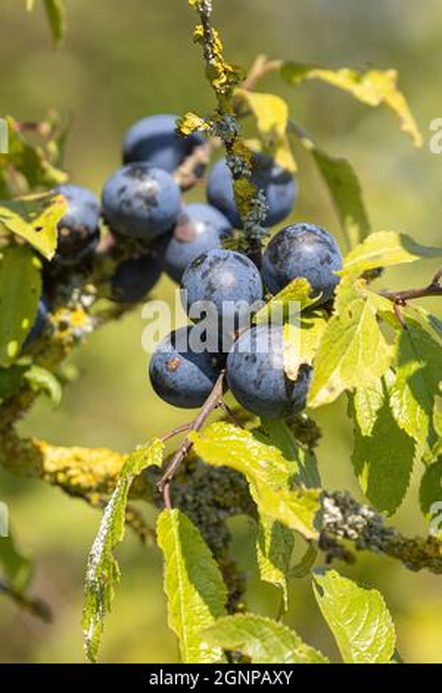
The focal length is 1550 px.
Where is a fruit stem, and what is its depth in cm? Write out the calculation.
Pixel: (187, 441)
Edge pixels: (164, 502), (224, 372)
Apparent span = √((224 − 164)² + (502 − 372)²) = 143 px
True span ≈ 1.9 cm
Distance = focal length × true span ÷ apparent span = 1550 × 1.9 ÷ 143 = 20.6 cm
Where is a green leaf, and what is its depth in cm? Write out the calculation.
Pixel: (106, 546)
Edge pixels: (89, 658), (139, 448)
Apparent span = √((139 − 89)² + (658 − 448)²) = 216 px
True span ≈ 2.7 cm
Distance = focal length × true span ÷ apparent span = 1550 × 2.7 ÷ 216 = 19.4 cm
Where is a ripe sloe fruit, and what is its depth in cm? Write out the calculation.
Pixel: (265, 375)
Edge pixels: (243, 333), (286, 416)
Apparent span = √((286 − 243)² + (416 − 333)²) = 93 px
True span ≈ 1.2 cm
Distance = focal length × true span ÷ apparent span = 1550 × 1.2 ÷ 93 = 20.0 cm
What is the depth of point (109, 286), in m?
0.27
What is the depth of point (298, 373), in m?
0.20
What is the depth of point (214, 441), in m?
0.19
